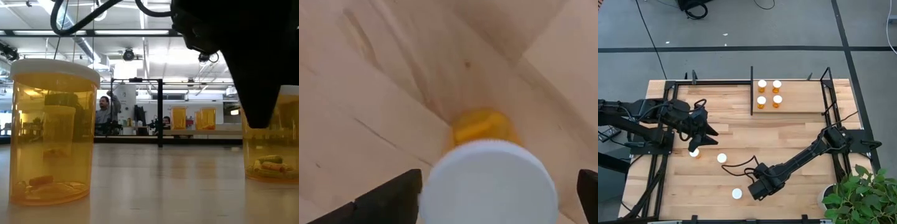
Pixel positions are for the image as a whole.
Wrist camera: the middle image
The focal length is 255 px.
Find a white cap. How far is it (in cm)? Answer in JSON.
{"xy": [488, 202], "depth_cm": 7.7}
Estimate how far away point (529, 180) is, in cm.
7.6
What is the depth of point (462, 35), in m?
0.124
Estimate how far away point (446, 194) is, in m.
0.076
